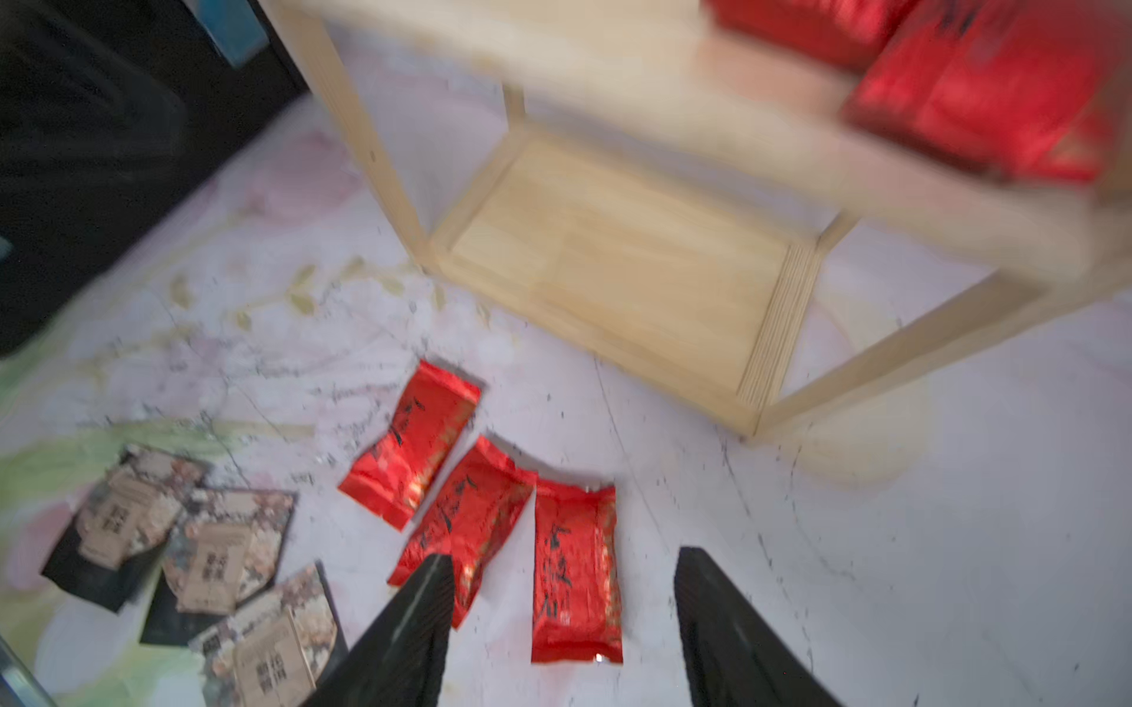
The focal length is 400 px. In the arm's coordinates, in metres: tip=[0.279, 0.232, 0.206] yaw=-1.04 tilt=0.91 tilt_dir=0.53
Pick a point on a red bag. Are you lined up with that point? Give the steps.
Red bag: pixel (996, 84)
Spot straight below the gripper: (561, 558)
Offset right in the image ≈ 0.100 m
Offset up in the image ≈ 0.095 m
Image right, in the arm's axes = (cos(yaw), sin(yaw)) = (cos(-1.04), sin(-1.04)) = (0.506, -0.862)
Image up, in the arm's axes = (-sin(yaw), cos(yaw)) = (0.862, 0.506)
Move = offset right × image right + offset up × image up = 0.100 × (0.506, -0.862) + 0.095 × (0.862, 0.506) = (0.132, -0.038) m
Target = tip + move = (0.279, 0.232) + (0.132, -0.038) = (0.411, 0.194) m
Length of the move = √(0.132² + (-0.038)²) = 0.137 m
Lined up (within 0.02 m)? 0.137 ≥ 0.02, so no
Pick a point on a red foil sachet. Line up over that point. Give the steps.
Red foil sachet: pixel (466, 526)
Spot straight below the gripper: (561, 558)
Offset right in the image ≈ -0.060 m
Offset up in the image ≈ 0.017 m
Image right, in the arm's axes = (cos(yaw), sin(yaw)) = (cos(-1.04), sin(-1.04)) = (0.506, -0.862)
Image up, in the arm's axes = (-sin(yaw), cos(yaw)) = (0.862, 0.506)
Move = offset right × image right + offset up × image up = -0.060 × (0.506, -0.862) + 0.017 × (0.862, 0.506) = (-0.016, 0.060) m
Target = tip + move = (0.279, 0.232) + (-0.016, 0.060) = (0.263, 0.292) m
Length of the move = √((-0.016)² + 0.060²) = 0.062 m
Already lined up (within 0.02 m)? 0.062 ≥ 0.02, so no
